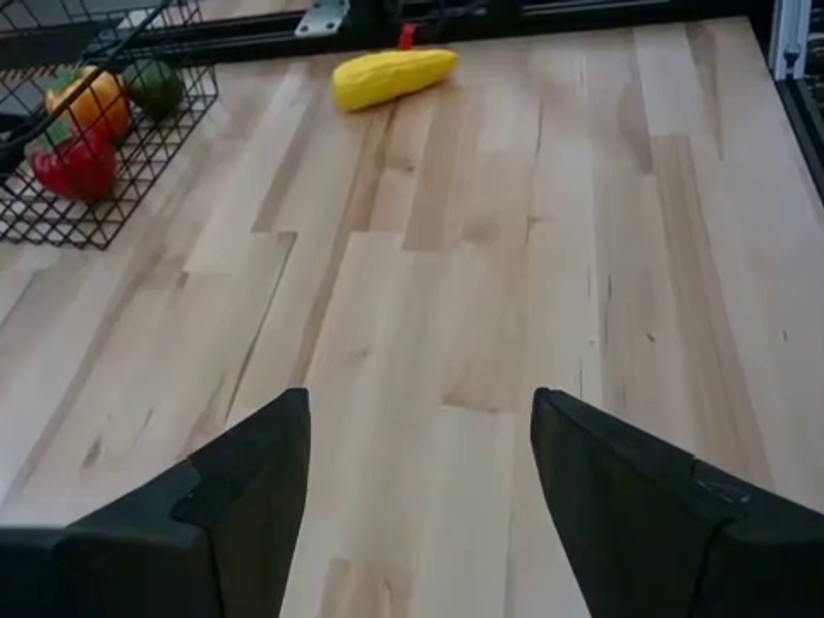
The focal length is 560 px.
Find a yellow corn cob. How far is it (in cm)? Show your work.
Pixel: (380, 76)
Edges: (334, 90), (455, 53)
Apparent span = √((455 − 334)² + (90 − 53)²) = 127 px
Physical span ≈ 12.0 cm
Depth = focal length × physical span / apparent span = 560 × 12.0 / 127 = 52.9 cm
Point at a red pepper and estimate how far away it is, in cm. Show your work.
Pixel: (71, 165)
Edges: (67, 199), (78, 136)
Apparent span = √((78 − 67)² + (199 − 136)²) = 64 px
Physical span ≈ 5.7 cm
Depth = focal length × physical span / apparent span = 560 × 5.7 / 64 = 49.9 cm
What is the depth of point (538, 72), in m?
0.52
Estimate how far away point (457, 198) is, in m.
0.43
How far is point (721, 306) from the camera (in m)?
0.33
